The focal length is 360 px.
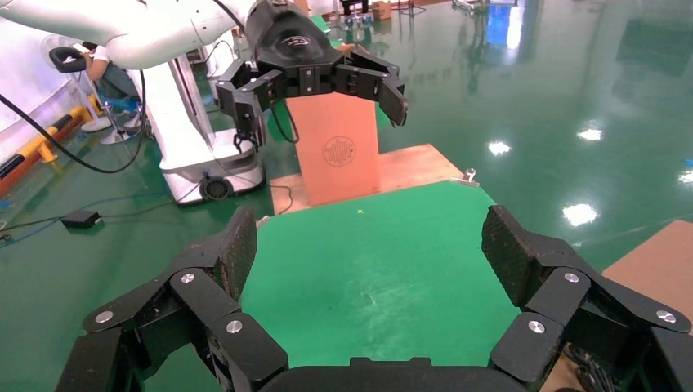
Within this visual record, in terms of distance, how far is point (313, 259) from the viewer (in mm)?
685

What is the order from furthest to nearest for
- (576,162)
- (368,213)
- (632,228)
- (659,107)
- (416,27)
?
(416,27) → (659,107) → (576,162) → (632,228) → (368,213)

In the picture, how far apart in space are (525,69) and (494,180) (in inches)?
62.70

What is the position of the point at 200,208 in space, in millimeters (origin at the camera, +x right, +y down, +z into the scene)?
(-826, 48, 1983)

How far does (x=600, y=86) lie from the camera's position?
7.757ft

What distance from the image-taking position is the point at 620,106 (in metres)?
2.113

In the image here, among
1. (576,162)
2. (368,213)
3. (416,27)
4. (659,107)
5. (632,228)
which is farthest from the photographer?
(416,27)

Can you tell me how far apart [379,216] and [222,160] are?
53.93 inches

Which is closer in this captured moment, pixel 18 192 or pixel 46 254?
pixel 46 254

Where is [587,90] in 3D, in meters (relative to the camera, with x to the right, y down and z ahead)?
(1.575, -0.724, 2.326)

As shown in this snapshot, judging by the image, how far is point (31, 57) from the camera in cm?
271.7

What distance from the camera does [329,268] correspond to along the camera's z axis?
0.663 metres

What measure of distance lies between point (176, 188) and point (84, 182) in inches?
34.93

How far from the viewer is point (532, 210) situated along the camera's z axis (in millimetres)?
1417

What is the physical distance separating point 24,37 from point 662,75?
4623mm

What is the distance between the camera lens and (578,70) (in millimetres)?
2609

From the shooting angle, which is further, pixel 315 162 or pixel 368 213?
pixel 315 162

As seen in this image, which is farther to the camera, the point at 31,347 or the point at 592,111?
the point at 592,111

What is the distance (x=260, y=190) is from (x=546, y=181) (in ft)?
4.791

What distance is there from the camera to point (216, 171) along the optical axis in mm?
1927

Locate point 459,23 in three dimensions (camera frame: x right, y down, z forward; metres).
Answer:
(1.177, -1.878, 3.761)

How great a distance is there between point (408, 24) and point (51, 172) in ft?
11.382

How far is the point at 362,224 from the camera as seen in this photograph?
0.761 metres
